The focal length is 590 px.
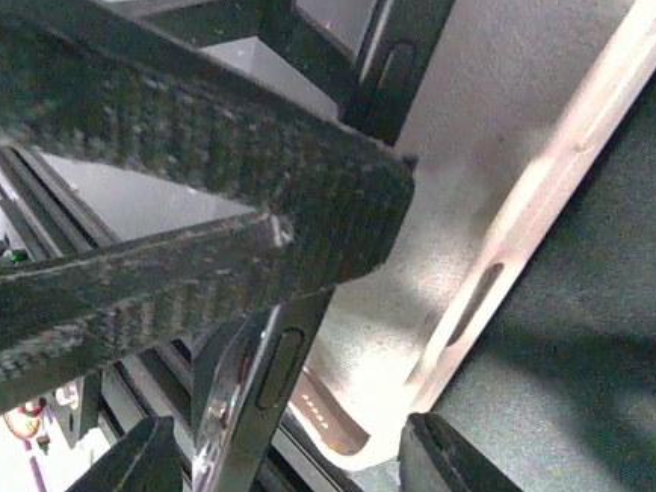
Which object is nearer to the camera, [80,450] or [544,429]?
[544,429]

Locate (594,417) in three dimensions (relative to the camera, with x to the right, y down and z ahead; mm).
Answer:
(43, 28, 101)

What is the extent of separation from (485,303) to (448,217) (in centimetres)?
1.9

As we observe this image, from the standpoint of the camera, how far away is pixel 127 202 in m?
0.245

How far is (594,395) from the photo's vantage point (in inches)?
3.96

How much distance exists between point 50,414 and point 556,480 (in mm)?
299

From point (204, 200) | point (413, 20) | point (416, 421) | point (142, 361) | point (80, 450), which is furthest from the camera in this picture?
point (80, 450)

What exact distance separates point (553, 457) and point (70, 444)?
25.8 cm

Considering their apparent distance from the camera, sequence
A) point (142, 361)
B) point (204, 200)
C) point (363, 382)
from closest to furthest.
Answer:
point (363, 382), point (204, 200), point (142, 361)

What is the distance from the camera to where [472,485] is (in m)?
0.070

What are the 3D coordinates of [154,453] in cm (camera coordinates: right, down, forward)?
(-2.3, 2.7, 7.7)

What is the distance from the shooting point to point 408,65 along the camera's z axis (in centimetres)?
6.3

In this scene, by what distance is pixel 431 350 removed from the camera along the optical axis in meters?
0.119

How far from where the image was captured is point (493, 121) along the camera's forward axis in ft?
0.365

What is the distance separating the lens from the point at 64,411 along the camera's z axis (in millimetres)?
292

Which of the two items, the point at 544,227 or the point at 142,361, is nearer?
the point at 544,227

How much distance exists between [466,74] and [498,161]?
0.059 feet

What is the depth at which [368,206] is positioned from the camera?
66 millimetres

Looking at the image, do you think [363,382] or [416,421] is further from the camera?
[363,382]

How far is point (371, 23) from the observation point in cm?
6.3

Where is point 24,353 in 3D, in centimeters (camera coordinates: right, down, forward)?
(-3.2, 1.1, 6.0)

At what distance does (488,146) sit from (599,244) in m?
0.027
